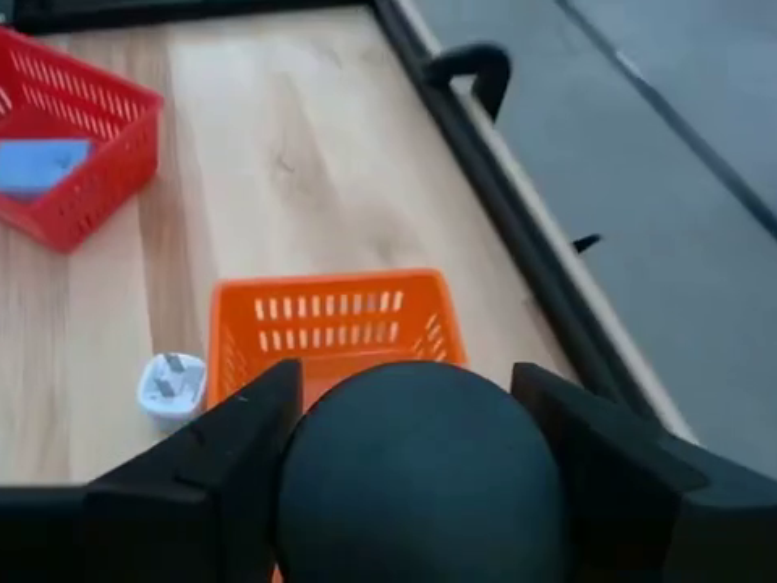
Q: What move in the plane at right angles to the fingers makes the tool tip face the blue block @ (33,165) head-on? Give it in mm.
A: Left: 206 mm and up: 18 mm.
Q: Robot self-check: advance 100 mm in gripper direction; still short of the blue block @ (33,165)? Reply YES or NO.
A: YES.
